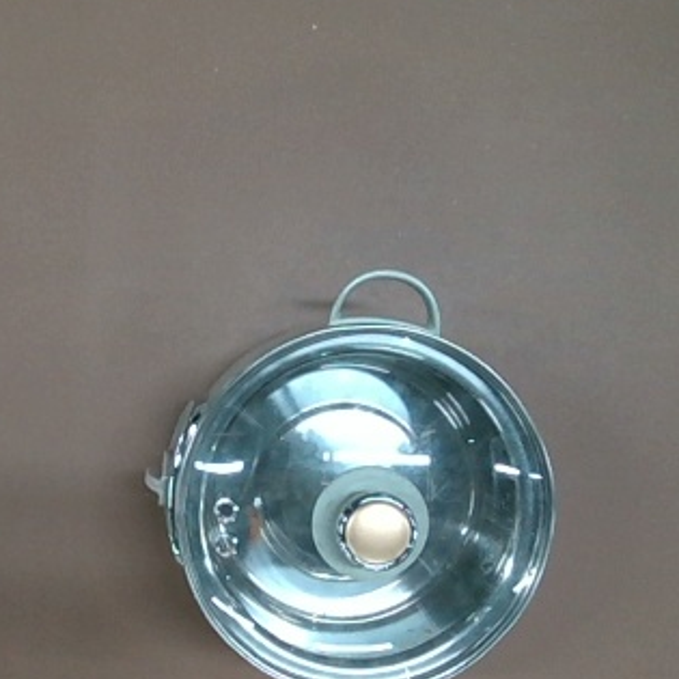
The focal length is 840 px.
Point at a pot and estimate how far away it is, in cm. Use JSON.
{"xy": [352, 492], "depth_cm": 50.6}
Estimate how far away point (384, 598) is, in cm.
60.4
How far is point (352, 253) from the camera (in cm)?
64.3
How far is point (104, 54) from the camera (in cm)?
62.5
